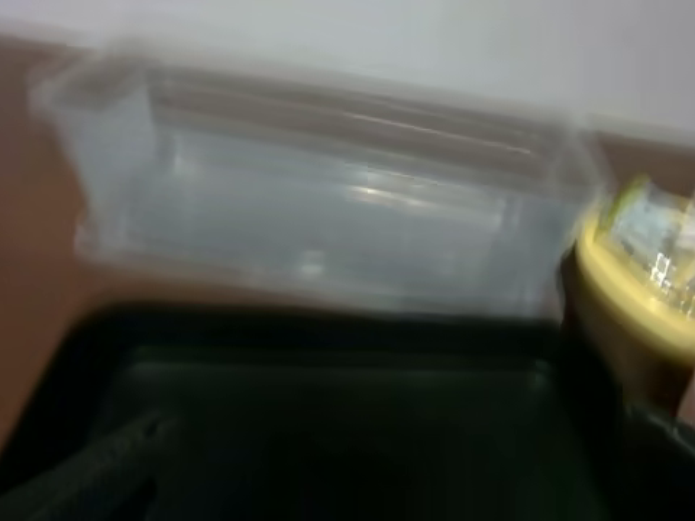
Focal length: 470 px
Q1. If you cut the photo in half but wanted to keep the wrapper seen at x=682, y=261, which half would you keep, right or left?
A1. right

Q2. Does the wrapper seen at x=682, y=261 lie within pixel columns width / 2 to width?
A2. yes

